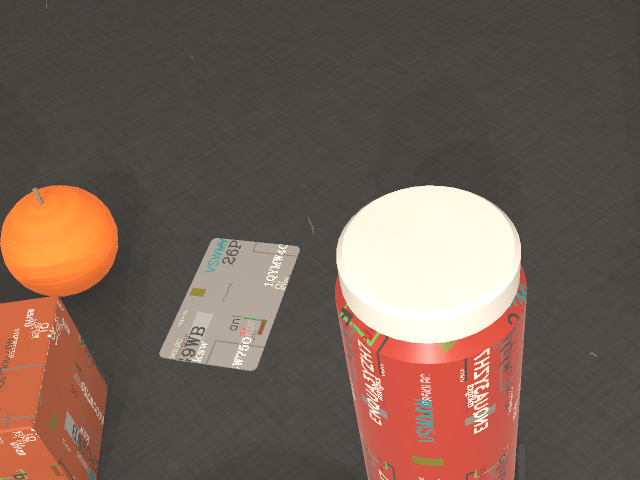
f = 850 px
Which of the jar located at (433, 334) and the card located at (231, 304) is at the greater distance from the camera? Between the jar located at (433, 334) and the card located at (231, 304), the one lying at greater depth is the card.
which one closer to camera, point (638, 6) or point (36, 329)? Of point (638, 6) and point (36, 329), the one in front from the camera's view is point (36, 329).
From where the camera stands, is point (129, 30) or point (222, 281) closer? Between point (129, 30) and point (222, 281), the one more in the foreground is point (222, 281).
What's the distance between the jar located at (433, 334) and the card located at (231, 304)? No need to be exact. Straight-line distance, the jar located at (433, 334) to the card located at (231, 304): 0.22 m.
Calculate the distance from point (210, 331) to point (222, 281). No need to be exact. Point (222, 281) lies at a distance from point (210, 331) of about 0.03 m.
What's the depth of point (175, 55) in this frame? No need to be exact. Point (175, 55) lies at roughly 0.64 m from the camera.
